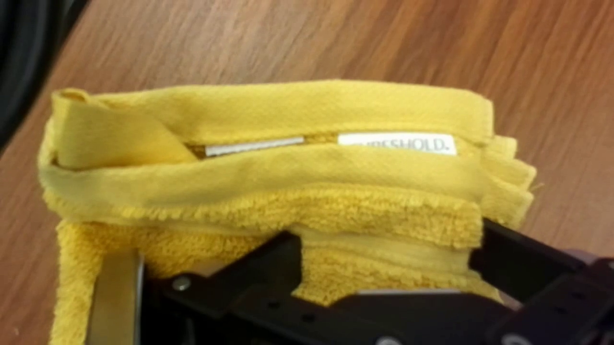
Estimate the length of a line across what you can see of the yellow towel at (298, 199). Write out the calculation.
Actual size ≈ 17.1 cm
Edge pixels: (62, 217), (529, 183)
Size in the image = √((529 - 62)² + (217 - 183)²) = 468 px
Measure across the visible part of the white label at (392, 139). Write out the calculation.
Actual size ≈ 4.2 cm
Edge pixels: (339, 134), (454, 145)
Size in the image = √((454 - 339)² + (145 - 134)²) = 116 px
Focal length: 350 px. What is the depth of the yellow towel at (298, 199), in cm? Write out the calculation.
Depth = focal length × actual size / size in the image = 350 × 17.1 / 468 = 12.8 cm
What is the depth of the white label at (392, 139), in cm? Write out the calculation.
Depth = focal length × actual size / size in the image = 350 × 4.2 / 116 = 12.7 cm
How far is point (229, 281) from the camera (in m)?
0.103
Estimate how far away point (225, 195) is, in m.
0.119
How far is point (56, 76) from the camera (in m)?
0.137
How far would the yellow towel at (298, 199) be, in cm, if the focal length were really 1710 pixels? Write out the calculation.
Depth = focal length × actual size / size in the image = 1710 × 17.1 / 468 = 62.5 cm
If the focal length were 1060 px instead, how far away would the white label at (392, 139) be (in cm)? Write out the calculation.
Depth = focal length × actual size / size in the image = 1060 × 4.2 / 116 = 38.4 cm
